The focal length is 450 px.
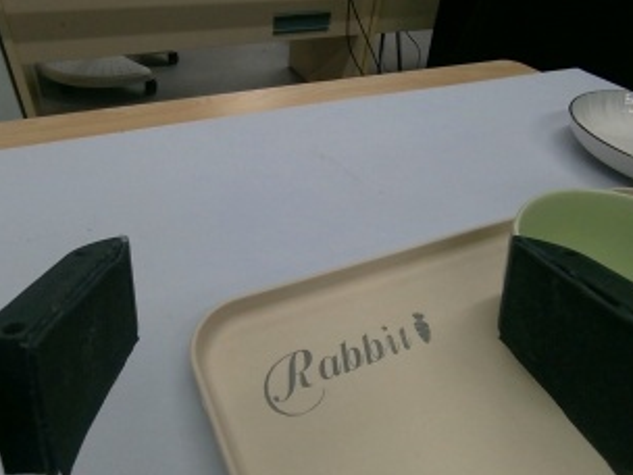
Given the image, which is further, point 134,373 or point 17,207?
point 17,207

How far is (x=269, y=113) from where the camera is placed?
43.8 cm

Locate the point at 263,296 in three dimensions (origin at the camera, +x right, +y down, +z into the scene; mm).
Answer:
(-30, 33, 247)

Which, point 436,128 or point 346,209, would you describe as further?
point 436,128

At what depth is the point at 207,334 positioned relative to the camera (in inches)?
8.85

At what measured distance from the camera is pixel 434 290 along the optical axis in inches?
10.89

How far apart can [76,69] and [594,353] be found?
186.4cm

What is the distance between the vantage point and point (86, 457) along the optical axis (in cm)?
17.7

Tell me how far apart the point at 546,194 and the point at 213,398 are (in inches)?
7.87

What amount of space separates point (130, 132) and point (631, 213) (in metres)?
0.362

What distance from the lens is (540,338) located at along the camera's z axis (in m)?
0.094

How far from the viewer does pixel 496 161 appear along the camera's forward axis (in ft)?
1.348

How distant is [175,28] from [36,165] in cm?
110.4

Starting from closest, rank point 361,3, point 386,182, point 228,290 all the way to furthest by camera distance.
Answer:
point 228,290
point 386,182
point 361,3

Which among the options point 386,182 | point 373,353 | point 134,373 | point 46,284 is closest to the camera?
point 46,284

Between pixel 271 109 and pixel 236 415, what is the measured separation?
0.351m

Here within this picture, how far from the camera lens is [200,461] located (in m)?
0.184

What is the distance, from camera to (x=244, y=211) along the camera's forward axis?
31.5 cm

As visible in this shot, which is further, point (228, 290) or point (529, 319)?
point (228, 290)

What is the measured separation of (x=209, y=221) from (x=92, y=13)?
1.149 metres

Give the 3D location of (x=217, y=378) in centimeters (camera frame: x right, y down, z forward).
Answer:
(-4.8, 6.7, 21.2)

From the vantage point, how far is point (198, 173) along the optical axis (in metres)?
0.344

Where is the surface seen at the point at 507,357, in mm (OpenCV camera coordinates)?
(98, 62, 245)
